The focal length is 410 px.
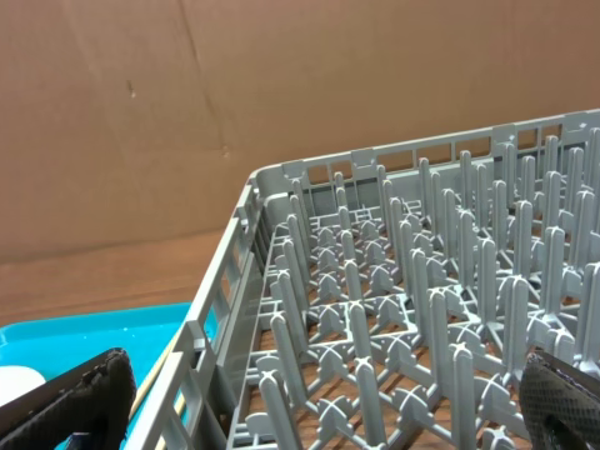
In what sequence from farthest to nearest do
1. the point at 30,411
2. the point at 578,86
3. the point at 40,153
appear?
1. the point at 40,153
2. the point at 578,86
3. the point at 30,411

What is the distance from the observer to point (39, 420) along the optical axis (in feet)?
0.223

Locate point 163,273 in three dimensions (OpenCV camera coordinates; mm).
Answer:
(-186, 66, 566)

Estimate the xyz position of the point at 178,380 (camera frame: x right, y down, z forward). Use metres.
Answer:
(-0.068, 0.088, 0.233)

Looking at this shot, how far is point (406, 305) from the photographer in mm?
376

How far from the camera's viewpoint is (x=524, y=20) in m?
0.499

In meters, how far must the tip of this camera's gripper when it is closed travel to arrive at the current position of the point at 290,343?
0.189

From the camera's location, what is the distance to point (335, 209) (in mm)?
559

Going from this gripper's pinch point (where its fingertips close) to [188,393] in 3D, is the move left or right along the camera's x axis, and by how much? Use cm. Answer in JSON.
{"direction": "left", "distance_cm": 7.1}

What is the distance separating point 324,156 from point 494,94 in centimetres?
25.1

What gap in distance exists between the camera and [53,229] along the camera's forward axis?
0.674 metres

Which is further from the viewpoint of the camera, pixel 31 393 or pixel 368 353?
pixel 368 353

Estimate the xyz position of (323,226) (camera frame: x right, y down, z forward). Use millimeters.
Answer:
(32, 3, 554)

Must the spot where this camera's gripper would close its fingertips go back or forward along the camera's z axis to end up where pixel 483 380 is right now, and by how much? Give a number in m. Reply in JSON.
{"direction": "forward", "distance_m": 0.162}

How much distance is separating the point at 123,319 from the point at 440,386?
34.1 centimetres

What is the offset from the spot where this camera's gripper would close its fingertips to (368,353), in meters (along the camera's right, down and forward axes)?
(0.041, 0.053, 0.178)

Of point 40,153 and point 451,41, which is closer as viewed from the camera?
point 451,41

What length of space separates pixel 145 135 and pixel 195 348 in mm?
413

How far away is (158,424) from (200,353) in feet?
0.241

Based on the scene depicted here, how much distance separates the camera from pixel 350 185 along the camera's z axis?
55.3 cm

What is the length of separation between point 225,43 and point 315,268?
31.5 cm

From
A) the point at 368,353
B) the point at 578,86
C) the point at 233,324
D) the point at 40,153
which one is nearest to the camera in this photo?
the point at 368,353

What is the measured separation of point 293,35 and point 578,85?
39.5 centimetres

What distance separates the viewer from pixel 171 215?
65.0cm

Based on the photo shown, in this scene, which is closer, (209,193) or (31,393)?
(31,393)

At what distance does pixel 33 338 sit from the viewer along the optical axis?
475 mm

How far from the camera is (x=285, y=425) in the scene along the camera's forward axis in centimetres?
23.6
